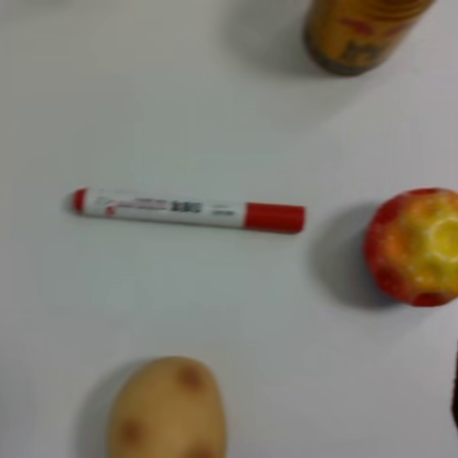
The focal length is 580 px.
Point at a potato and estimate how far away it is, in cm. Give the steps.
Pixel: (167, 415)
Opposite edges: (114, 407), (222, 407)
Apparent size = 222 - 114 = 108 px
Physical size ≈ 6.0 cm
Distance from the camera = focal length * physical size / apparent size = 580 * 6.0 / 108 = 32.2 cm
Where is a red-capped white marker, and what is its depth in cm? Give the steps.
Pixel: (91, 202)
Opposite edges: (72, 200), (304, 220)
Apparent size = sqrt((304 - 72)^2 + (220 - 200)^2) = 233 px
Physical size ≈ 14.6 cm
Distance from the camera = focal length * physical size / apparent size = 580 * 14.6 / 233 = 36.3 cm
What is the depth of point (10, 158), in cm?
38.5
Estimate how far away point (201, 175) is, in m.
0.382
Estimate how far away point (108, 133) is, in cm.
38.8
